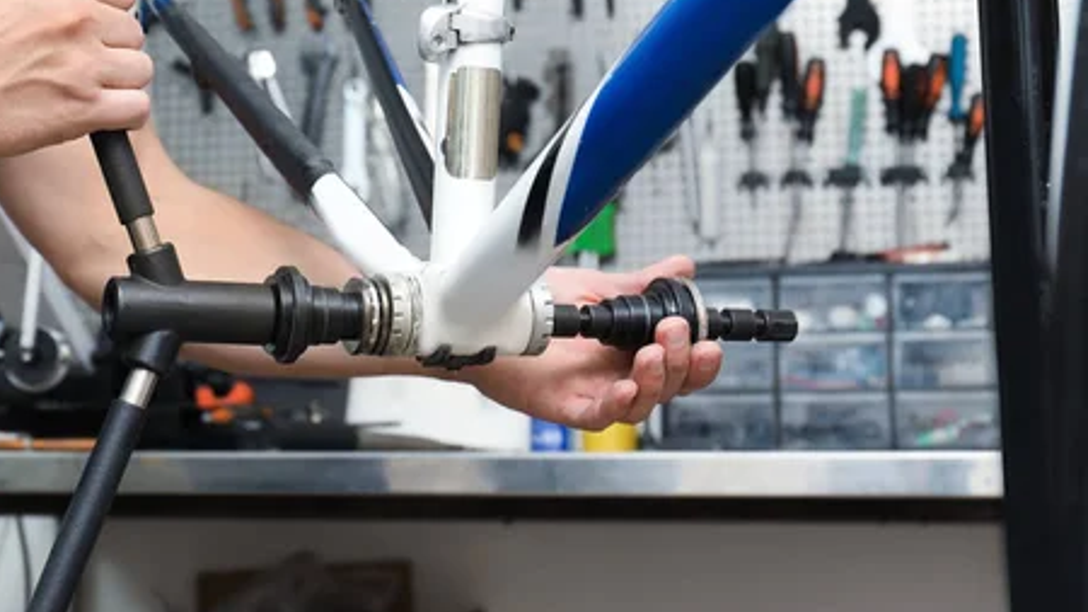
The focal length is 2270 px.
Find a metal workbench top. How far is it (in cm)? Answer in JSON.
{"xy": [450, 477], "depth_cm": 192.0}
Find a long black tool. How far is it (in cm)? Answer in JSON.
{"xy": [117, 417], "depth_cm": 112.0}
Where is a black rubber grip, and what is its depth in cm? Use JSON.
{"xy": [76, 540], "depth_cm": 108.7}
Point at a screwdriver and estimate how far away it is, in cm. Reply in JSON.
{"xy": [803, 141], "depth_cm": 255.9}
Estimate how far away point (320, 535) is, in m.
2.574
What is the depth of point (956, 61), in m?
2.510
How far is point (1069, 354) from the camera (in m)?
1.129
